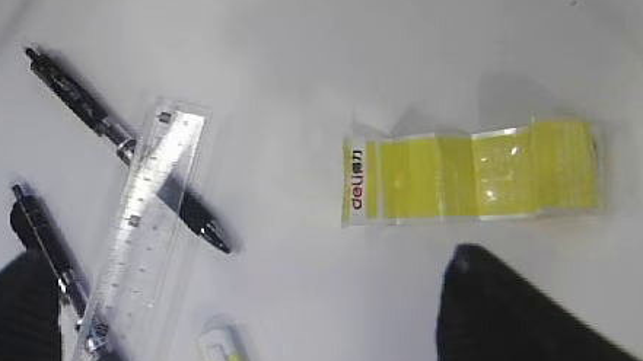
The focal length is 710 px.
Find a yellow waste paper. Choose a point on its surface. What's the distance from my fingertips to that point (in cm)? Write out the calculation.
Where the fingertips would meet: at (243, 267), depth ≈ 12.1 cm
Yellow waste paper: at (537, 168), depth ≈ 28.5 cm
Forward = object depth - fingertip depth = 28.5 - 12.1 = 16.4 cm
Right of the fingertips ≈ 11.5 cm
Down from the fingertips ≈ -0.5 cm
Straight-line distance = √(forward² + right² + down²) = √(16.4² + 11.5² + (-0.5)²) = 20.0 cm
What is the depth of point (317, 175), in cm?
32.9
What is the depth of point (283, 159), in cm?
33.5
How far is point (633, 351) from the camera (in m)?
0.287
